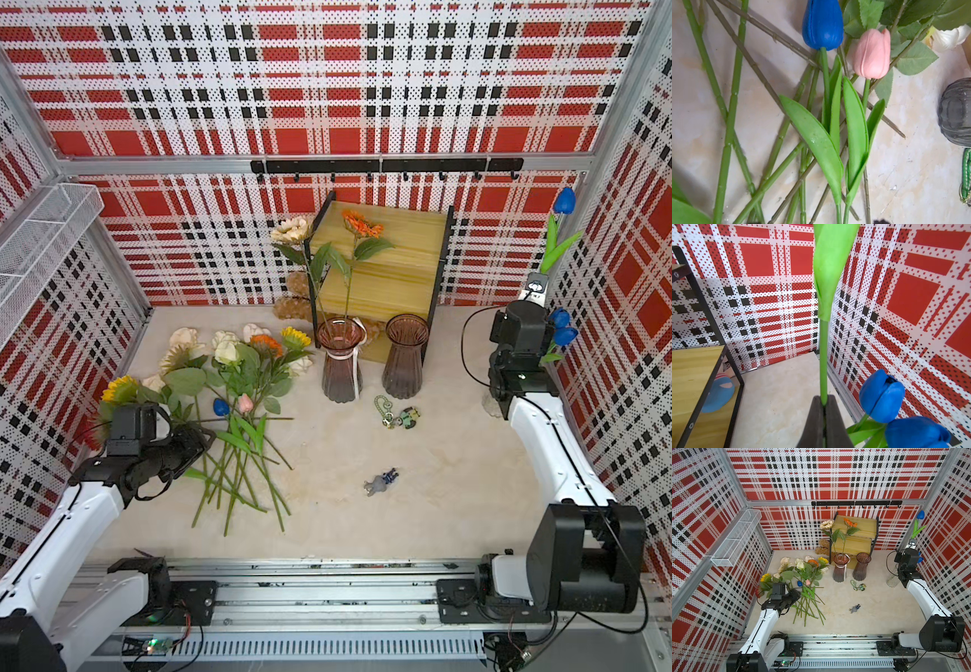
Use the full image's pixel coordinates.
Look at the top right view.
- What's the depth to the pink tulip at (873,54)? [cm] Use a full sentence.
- In this image, the depth of the pink tulip at (873,54) is roughly 18.6 centimeters.
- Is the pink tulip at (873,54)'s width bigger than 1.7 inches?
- No.
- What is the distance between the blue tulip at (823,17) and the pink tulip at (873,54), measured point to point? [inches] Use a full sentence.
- The Euclidean distance from the blue tulip at (823,17) to the pink tulip at (873,54) measures 2.2 inches.
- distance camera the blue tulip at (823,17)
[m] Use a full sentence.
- Looking through the camera, the blue tulip at (823,17) is about 0.156 meters away.
